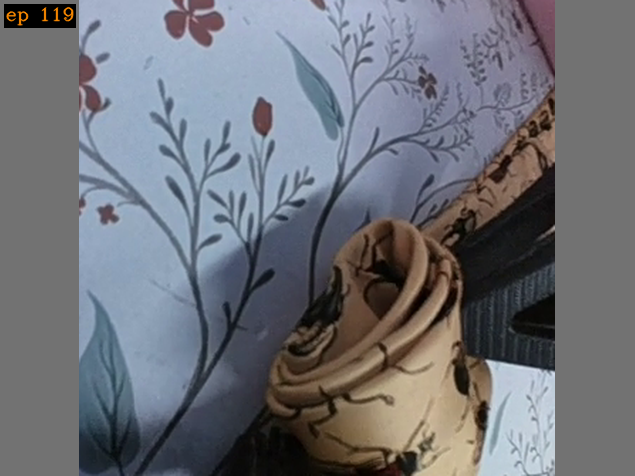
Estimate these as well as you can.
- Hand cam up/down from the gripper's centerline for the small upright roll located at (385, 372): up
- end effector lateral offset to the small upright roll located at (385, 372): 2.0 cm right
